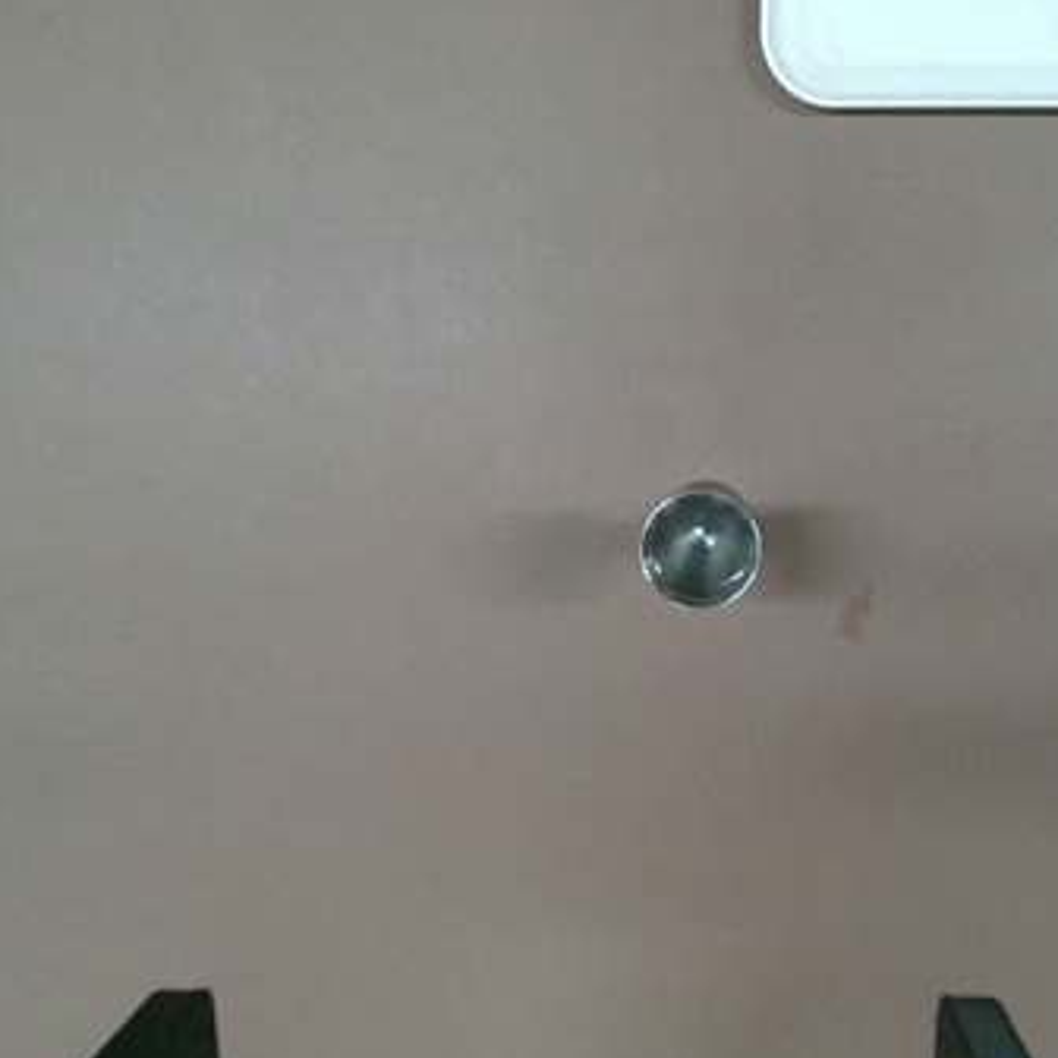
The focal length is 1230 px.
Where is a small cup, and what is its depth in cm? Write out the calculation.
Location: (700, 540)
Edge pixels: (700, 483), (700, 606)
Size in the image = 606 - 483 = 123 px
Physical size ≈ 5.0 cm
Distance = focal length × physical size / size in the image = 1230 × 5.0 / 123 = 50.0 cm
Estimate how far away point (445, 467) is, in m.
0.596
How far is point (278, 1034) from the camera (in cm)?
65.0
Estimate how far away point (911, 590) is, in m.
0.595
